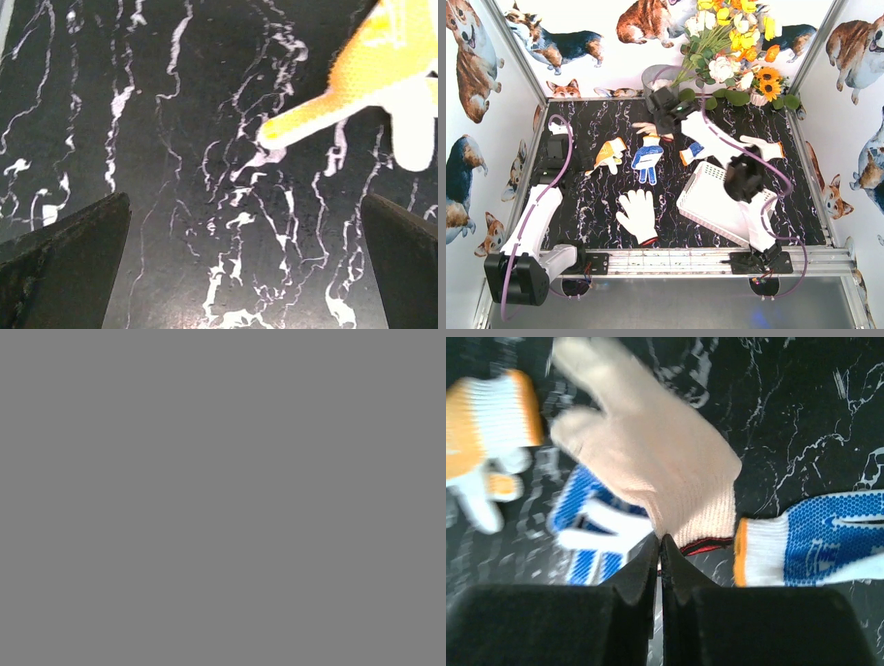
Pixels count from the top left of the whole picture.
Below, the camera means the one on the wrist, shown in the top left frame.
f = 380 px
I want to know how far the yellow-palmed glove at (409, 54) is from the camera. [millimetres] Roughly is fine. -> about 265mm
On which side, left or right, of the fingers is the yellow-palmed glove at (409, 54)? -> right
